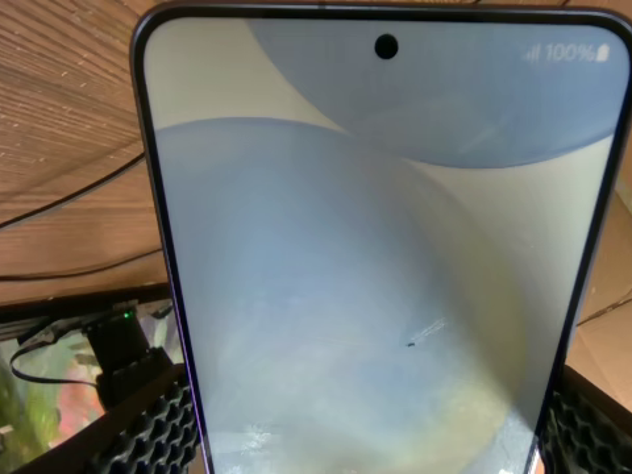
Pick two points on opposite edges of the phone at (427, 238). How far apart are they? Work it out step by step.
True span ≈ 7.4 cm
Edges: (163, 238), (597, 238)
Apparent span = 597 − 163 = 434 px
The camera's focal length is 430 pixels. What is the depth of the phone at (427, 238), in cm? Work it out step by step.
Distance = focal length × true span / apparent span = 430 × 7.4 / 434 = 7.3 cm
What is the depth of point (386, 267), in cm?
7.6
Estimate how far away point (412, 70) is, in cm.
6.2
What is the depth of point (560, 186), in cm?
6.8
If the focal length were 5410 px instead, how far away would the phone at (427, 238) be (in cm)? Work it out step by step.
Distance = focal length × true span / apparent span = 5410 × 7.4 / 434 = 92.2 cm
